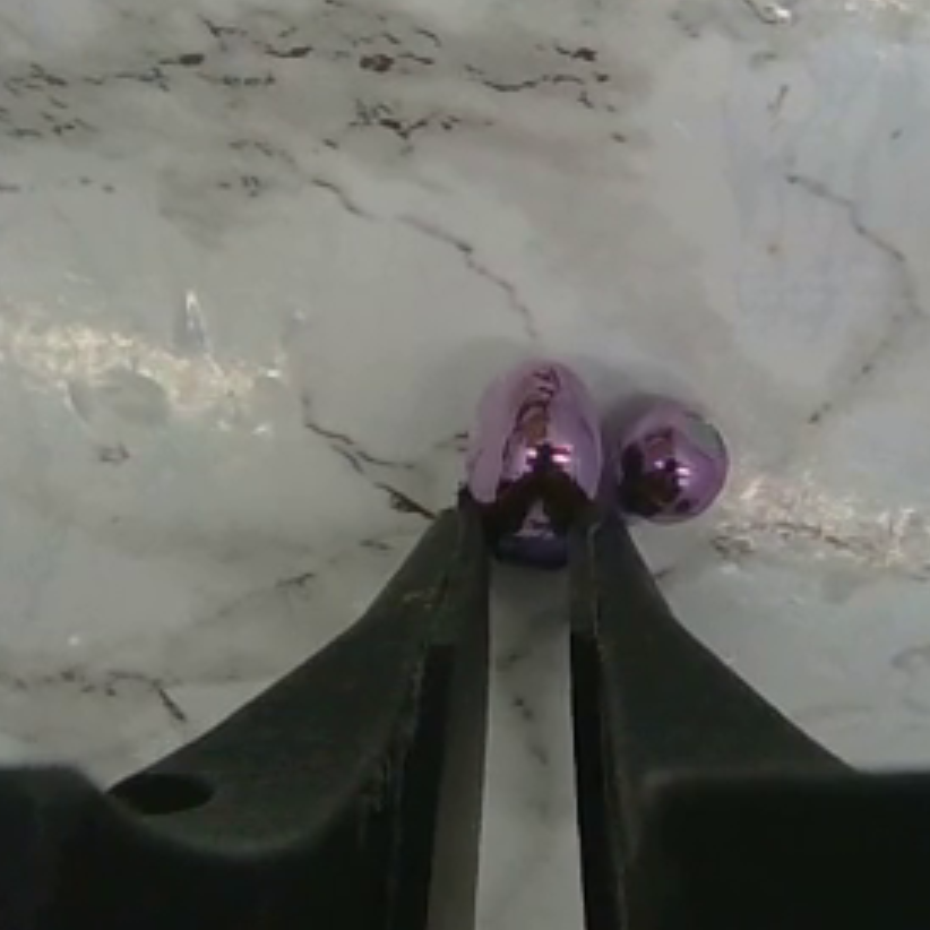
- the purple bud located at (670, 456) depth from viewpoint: 0.147 m.
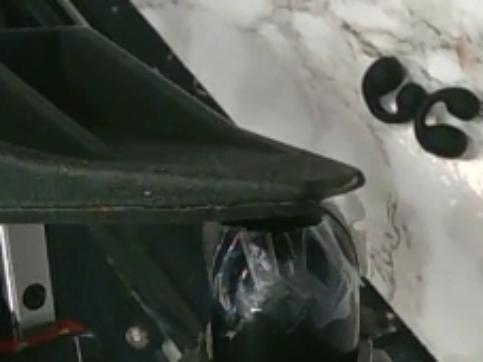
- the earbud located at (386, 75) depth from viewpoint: 0.323 m.
